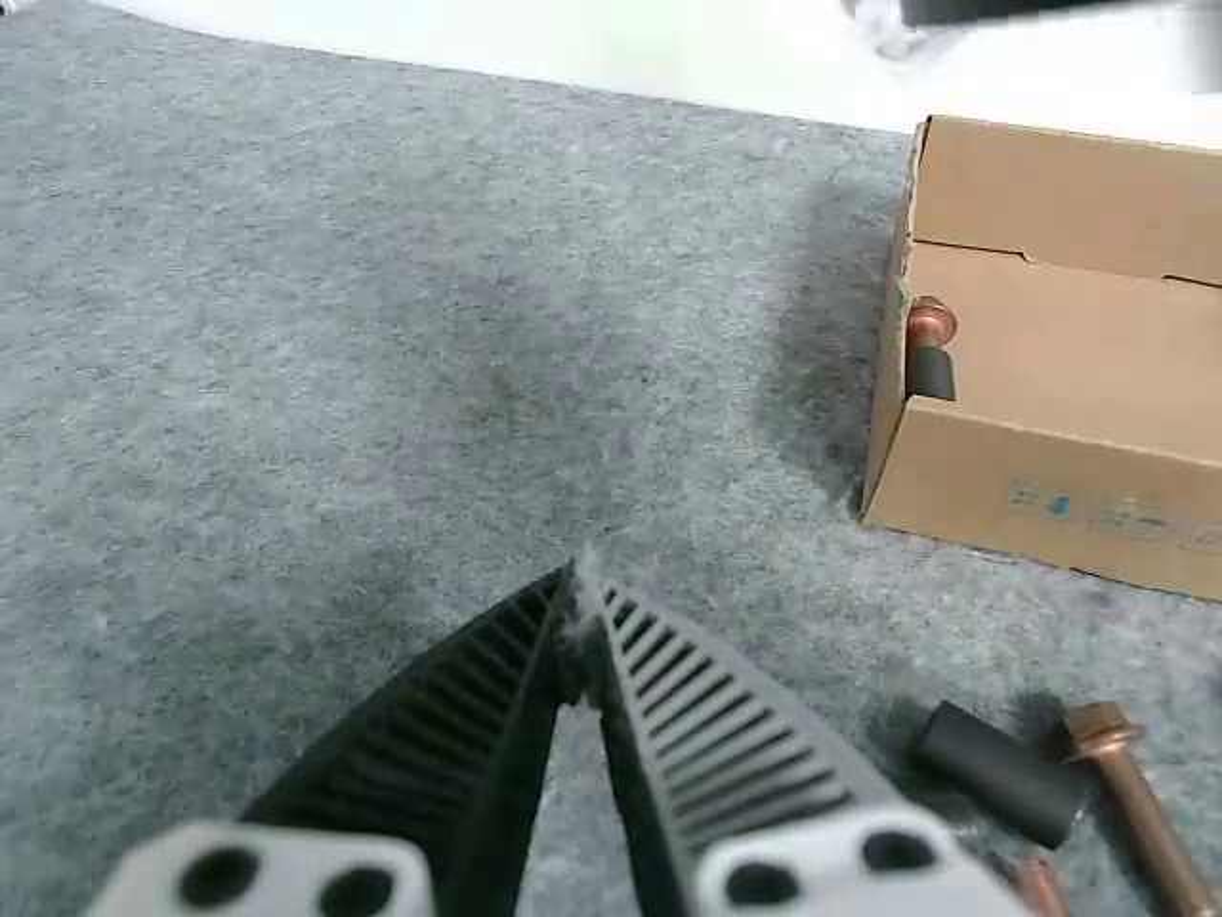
- gripper aperture needed for the loose black sleeve (cm)?
- 1.7 centimeters
- Where along the depth axis is the loose black sleeve, counting from the camera (cm)?
- 18.6 centimeters
- Can you tell how far the copper bolt is from the camera (cm)?
- 18.7 centimeters
